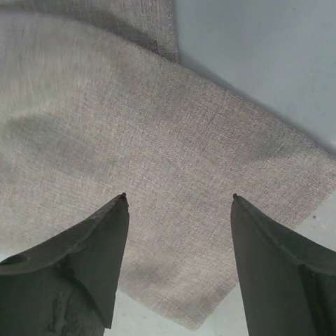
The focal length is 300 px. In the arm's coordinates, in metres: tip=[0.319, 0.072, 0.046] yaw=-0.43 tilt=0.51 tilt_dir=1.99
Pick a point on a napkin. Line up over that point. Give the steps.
Napkin: pixel (92, 126)
Going straight down, the gripper lands at: (202, 167)
Gap right in the picture ≈ -0.071 m
Gap up in the picture ≈ 0.016 m
Picture right, in the arm's axes = (cos(yaw), sin(yaw)) = (cos(-0.43), sin(-0.43)) = (0.909, -0.417)
Picture up, in the arm's axes = (-sin(yaw), cos(yaw)) = (0.417, 0.909)
Move = gap right × picture right + gap up × picture up = -0.071 × (0.909, -0.417) + 0.016 × (0.417, 0.909) = (-0.058, 0.044) m
Goal = tip + move = (0.319, 0.072) + (-0.058, 0.044) = (0.261, 0.116) m
Distance to move = √((-0.058)² + 0.044²) = 0.073 m
Lined up already (within 0.02 m)? 0.073 ≥ 0.02, so no
